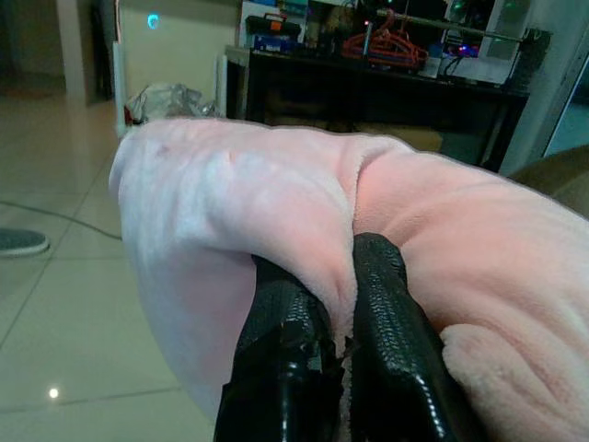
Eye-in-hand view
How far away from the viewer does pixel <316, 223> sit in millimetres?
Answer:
74 millimeters
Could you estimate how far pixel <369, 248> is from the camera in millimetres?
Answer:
83 millimeters
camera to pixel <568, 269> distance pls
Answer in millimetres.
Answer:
67 millimeters
